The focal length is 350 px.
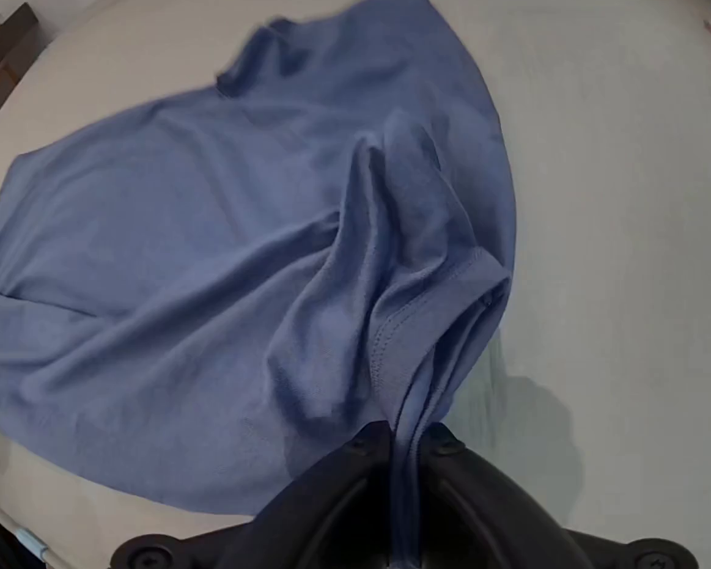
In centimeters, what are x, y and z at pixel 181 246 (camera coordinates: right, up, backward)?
(-12.3, 2.6, -22.6)

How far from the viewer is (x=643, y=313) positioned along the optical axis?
15.4 cm

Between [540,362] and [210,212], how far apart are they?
0.229 meters

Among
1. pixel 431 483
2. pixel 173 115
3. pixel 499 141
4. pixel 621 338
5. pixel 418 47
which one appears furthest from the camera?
pixel 173 115

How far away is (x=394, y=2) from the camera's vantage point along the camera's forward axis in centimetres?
26.9

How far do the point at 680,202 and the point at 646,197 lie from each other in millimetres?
33

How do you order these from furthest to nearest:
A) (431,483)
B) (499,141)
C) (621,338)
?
(499,141)
(621,338)
(431,483)

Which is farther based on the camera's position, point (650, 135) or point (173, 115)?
point (173, 115)

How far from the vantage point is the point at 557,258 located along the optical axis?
0.570 feet

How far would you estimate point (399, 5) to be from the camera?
0.266 metres

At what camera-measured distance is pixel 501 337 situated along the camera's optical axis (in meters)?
0.171

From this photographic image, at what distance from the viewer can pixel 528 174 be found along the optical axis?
19.4 centimetres

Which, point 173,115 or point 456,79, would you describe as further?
point 173,115

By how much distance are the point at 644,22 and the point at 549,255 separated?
41.0cm

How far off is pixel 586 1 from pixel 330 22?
327mm

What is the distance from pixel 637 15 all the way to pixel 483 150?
385mm

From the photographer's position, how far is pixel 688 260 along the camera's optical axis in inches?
6.04

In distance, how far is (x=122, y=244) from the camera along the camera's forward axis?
240 millimetres

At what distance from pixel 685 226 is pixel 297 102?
0.299m

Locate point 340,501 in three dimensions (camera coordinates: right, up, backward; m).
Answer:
(-0.005, -0.049, -0.069)

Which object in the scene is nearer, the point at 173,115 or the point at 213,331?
the point at 213,331

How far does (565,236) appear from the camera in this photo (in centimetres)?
17.6

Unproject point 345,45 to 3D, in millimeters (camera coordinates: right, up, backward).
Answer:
(-16, 204, -253)
